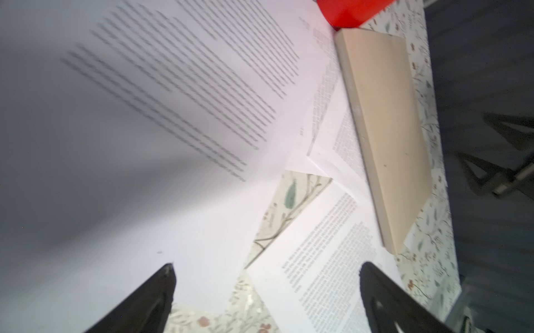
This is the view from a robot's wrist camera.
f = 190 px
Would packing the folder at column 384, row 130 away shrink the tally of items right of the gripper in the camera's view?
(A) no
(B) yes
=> (B) yes
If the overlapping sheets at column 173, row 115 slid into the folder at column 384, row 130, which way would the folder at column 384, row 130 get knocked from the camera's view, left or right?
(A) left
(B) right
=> (B) right
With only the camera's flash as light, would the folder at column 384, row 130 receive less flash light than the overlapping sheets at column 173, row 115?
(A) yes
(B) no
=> (A) yes
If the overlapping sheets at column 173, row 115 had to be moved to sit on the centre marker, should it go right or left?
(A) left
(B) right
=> (B) right
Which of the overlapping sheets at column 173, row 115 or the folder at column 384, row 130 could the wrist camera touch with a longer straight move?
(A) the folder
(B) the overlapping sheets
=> (A) the folder
